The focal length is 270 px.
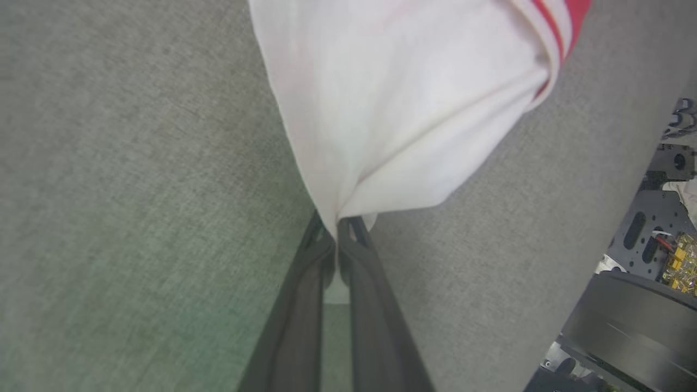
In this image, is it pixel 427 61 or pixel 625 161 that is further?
pixel 625 161

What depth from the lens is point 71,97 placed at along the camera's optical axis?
0.274 feet

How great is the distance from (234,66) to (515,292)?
146 millimetres

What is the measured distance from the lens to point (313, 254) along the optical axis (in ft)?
0.25

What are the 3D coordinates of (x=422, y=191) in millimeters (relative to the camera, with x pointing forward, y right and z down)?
(97, 27, 2)

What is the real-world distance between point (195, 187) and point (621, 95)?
0.624 ft

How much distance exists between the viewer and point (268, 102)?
0.300 feet

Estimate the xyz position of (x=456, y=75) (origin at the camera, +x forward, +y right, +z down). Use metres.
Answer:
(0.094, 0.039, -0.040)

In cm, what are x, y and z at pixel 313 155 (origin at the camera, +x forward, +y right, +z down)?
(9.2, -1.2, -1.1)

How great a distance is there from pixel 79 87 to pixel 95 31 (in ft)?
0.06

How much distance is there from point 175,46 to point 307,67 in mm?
45

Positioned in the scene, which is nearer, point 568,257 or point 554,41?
point 554,41

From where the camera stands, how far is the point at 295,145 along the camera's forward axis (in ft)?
0.30

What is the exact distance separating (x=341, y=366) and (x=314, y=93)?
0.10 m

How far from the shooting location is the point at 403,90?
3.62 inches

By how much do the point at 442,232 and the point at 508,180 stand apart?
3.7 cm

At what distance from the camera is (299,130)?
92mm

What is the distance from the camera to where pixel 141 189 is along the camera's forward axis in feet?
0.29

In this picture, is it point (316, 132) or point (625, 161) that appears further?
point (625, 161)

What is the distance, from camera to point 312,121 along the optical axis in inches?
3.60

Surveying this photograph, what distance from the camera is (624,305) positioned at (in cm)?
26.3
